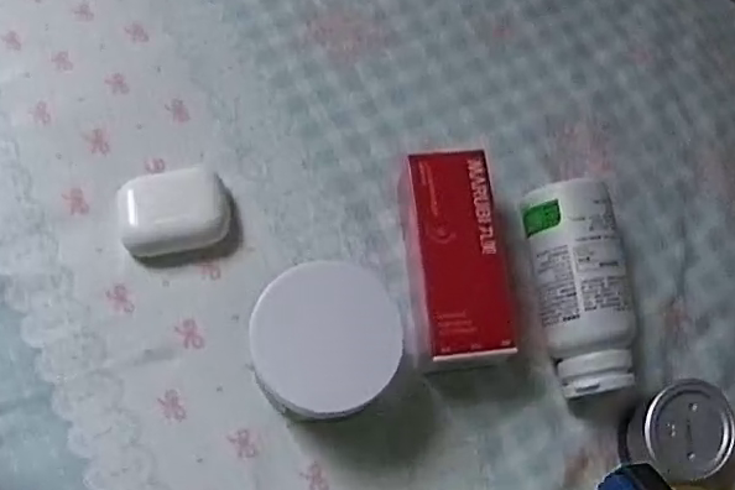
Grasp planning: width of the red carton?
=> Approximately 4.6 centimetres
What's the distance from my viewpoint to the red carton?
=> Approximately 34.5 centimetres
